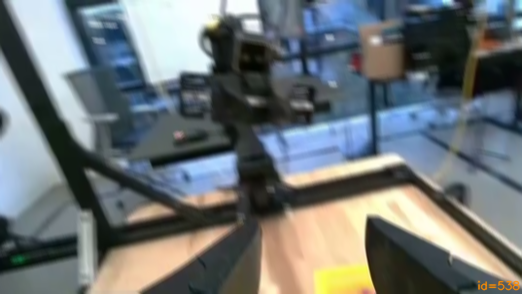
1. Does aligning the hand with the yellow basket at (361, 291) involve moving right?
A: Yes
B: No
A
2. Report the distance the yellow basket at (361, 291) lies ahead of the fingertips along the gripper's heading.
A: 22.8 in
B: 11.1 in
B
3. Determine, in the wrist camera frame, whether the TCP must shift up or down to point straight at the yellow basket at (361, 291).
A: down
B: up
A
